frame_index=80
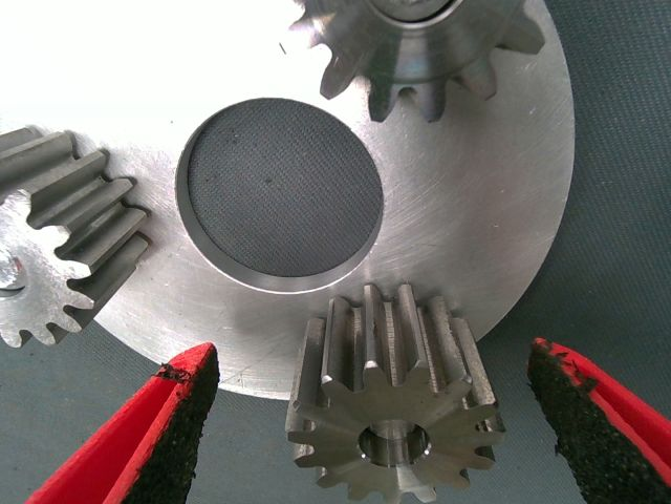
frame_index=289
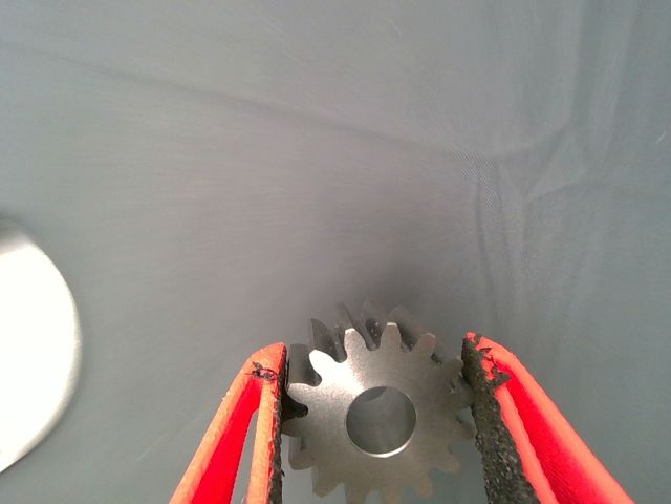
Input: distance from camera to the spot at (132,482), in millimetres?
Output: It's 195 mm away.
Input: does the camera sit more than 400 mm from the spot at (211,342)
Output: No
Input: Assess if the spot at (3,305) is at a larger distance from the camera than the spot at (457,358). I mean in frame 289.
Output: Yes
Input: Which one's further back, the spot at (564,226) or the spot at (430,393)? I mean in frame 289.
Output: The farther one is the spot at (564,226).
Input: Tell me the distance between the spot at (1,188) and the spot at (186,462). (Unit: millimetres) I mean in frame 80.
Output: Roughly 60 mm.
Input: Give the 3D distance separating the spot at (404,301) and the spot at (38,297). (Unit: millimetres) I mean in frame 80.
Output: I'd say 78 mm.
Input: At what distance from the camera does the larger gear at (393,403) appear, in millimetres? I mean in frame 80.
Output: About 84 mm from the camera.
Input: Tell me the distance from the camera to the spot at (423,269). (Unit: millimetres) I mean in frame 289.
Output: It's 214 mm away.
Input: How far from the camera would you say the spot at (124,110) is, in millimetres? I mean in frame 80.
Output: Its depth is about 85 mm.
